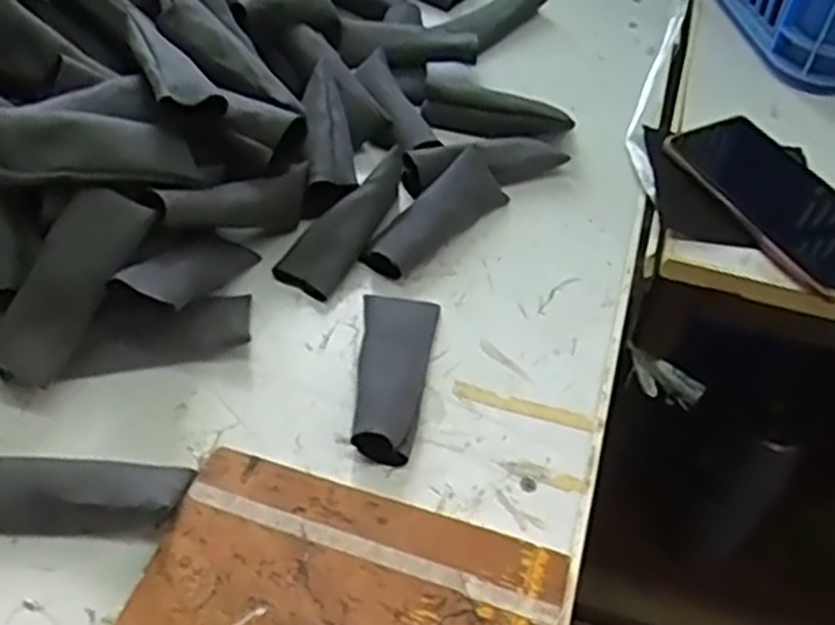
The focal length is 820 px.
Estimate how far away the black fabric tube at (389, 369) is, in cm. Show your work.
Endpoints: (403, 298), (383, 464)
True size ~ 8.7 cm
Size in the image = sqrt((403 - 383)**2 + (464 - 298)**2) = 167 px
Depth = focal length * true size / size in the image = 820 * 8.7 / 167 = 42.7 cm
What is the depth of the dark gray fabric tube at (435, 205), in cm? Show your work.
Endpoints: (374, 270), (485, 159)
True size ~ 9.7 cm
Size in the image = sqrt((485 - 374)**2 + (270 - 159)**2) = 157 px
Depth = focal length * true size / size in the image = 820 * 9.7 / 157 = 50.7 cm
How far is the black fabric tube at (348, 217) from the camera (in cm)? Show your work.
Endpoints: (402, 150), (287, 284)
True size ~ 10.6 cm
Size in the image = sqrt((402 - 287)**2 + (284 - 150)**2) = 177 px
Depth = focal length * true size / size in the image = 820 * 10.6 / 177 = 49.1 cm
